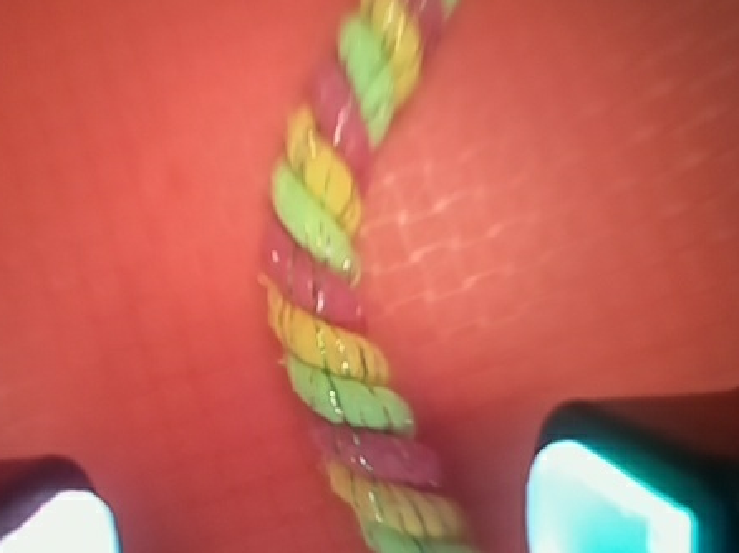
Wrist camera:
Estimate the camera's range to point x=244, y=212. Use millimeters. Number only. 111
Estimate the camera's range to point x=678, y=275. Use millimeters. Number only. 115
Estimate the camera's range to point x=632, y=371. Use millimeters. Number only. 114
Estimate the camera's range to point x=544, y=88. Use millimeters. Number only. 114
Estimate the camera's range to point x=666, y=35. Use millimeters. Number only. 115
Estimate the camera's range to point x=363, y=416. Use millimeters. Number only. 98
